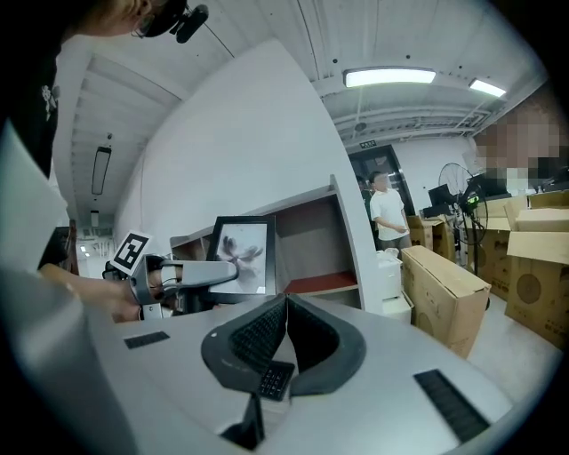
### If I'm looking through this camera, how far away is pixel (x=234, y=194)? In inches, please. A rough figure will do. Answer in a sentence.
Seen from the camera, pixel (x=234, y=194) lies at a depth of 25 inches.

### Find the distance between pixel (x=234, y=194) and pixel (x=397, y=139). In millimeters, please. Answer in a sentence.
The straight-line distance between pixel (x=234, y=194) and pixel (x=397, y=139) is 3822 millimeters.

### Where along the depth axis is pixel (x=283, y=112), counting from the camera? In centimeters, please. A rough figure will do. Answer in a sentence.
Relative to the camera, pixel (x=283, y=112) sits at a depth of 54 centimeters.

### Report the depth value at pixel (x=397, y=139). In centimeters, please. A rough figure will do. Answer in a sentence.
The camera sees pixel (x=397, y=139) at a depth of 227 centimeters.

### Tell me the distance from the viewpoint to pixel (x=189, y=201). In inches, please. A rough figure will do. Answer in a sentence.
Pixel (x=189, y=201) is at a depth of 29 inches.

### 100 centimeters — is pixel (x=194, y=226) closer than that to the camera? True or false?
True.

